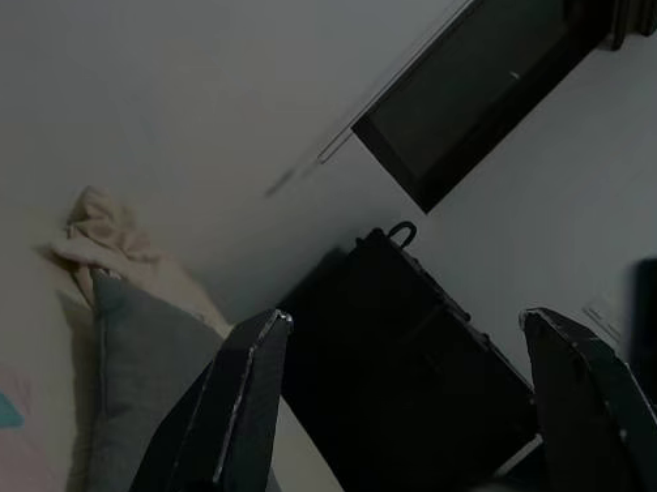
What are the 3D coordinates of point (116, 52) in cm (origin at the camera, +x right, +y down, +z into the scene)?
(-35.3, -32.3, 92.8)

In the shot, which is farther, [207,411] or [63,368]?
[63,368]

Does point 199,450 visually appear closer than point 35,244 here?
Yes

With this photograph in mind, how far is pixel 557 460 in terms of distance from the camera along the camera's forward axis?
89 mm

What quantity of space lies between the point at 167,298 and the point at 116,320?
1.224ft

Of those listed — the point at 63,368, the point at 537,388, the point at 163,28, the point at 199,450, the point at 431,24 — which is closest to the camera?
the point at 199,450

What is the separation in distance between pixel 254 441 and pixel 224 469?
14 millimetres

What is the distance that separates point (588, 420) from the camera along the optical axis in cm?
7.8

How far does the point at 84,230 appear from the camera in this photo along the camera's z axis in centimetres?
108.0

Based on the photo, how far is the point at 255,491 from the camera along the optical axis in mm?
83

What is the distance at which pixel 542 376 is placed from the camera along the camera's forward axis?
4.04 inches

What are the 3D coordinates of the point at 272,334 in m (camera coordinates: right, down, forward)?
(-0.010, 0.016, 0.099)

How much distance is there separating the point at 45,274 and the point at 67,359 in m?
0.202

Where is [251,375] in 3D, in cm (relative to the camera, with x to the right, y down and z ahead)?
(-1.2, 2.0, 8.3)

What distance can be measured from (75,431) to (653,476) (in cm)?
75.2

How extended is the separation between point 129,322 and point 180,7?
21.07 inches

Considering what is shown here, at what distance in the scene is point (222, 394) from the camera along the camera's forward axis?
0.080 m

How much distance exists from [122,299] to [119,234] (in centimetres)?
32.7

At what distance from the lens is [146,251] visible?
1262mm

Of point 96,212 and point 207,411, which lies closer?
point 207,411

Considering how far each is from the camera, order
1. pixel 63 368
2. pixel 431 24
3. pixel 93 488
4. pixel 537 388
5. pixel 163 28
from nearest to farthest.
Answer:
pixel 537 388, pixel 93 488, pixel 63 368, pixel 163 28, pixel 431 24

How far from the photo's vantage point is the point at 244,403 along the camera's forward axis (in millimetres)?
79

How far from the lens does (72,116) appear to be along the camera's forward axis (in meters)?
0.959
